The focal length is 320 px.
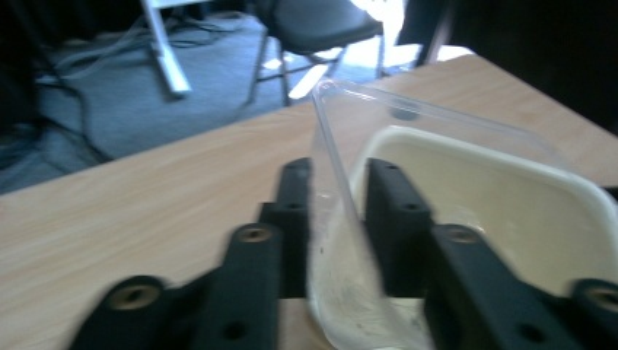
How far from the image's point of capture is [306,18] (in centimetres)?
104.9

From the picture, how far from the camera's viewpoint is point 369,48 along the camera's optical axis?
1.79 metres

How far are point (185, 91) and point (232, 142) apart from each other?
118.0 cm

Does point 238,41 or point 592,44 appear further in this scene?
point 238,41

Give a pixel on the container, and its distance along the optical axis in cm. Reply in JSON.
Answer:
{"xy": [510, 212], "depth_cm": 24.0}

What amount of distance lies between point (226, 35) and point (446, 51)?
1211 millimetres

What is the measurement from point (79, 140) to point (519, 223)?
1.48 m

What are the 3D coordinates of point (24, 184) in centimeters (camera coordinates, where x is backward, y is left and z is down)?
(-109.1, 99.0, 3.1)

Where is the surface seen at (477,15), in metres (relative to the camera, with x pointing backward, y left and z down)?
(-1.402, -0.752, -0.715)

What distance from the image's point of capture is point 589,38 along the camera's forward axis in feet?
3.59

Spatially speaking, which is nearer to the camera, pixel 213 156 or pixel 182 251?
pixel 182 251

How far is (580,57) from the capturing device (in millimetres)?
1135

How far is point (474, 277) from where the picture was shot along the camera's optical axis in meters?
0.06

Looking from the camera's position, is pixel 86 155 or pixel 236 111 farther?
pixel 236 111

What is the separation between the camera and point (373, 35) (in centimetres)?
108.6

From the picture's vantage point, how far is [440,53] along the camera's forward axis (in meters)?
1.52

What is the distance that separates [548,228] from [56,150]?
1.51 meters

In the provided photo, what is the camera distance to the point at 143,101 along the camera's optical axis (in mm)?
1430
